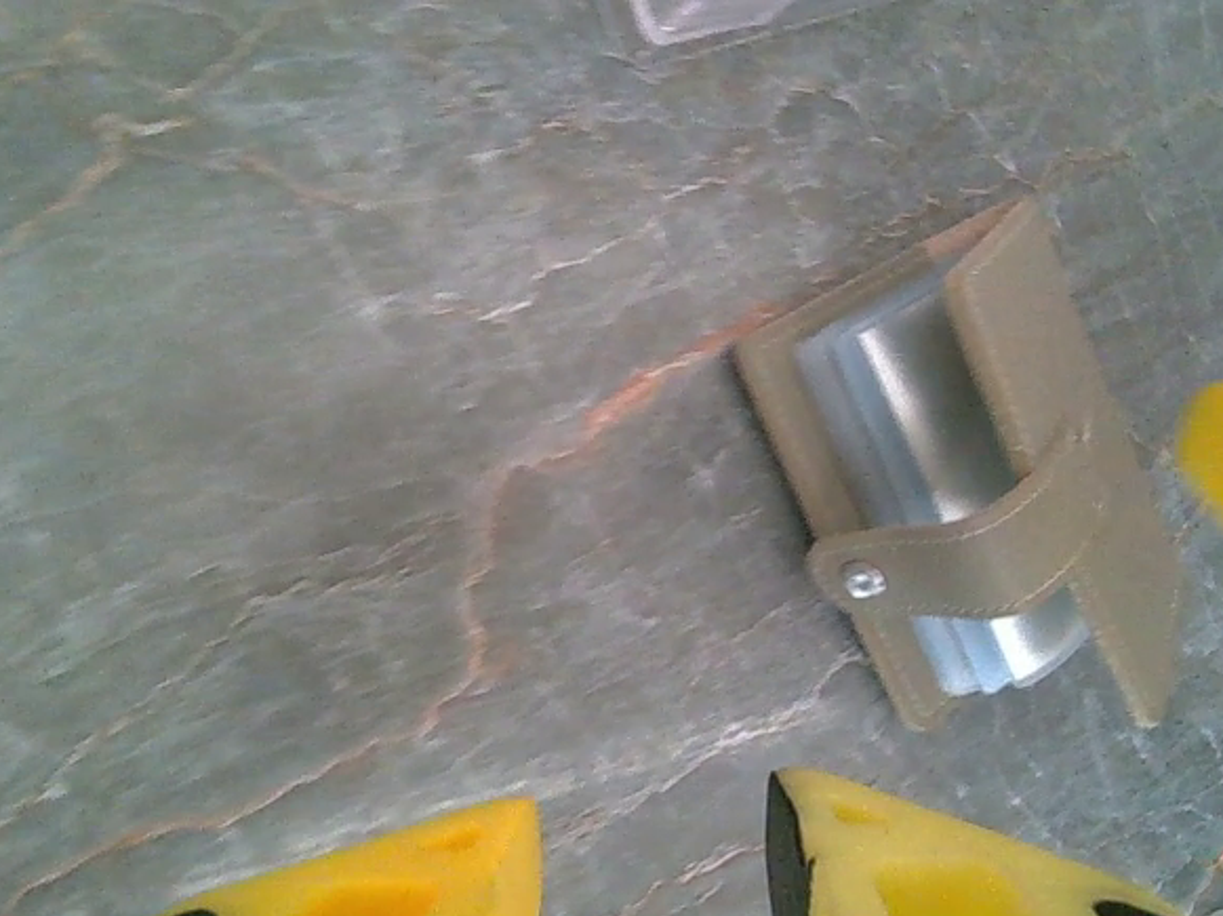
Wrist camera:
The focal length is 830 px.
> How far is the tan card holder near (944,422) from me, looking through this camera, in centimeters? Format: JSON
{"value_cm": 18.2}
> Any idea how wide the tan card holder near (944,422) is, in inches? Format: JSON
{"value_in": 3.2}
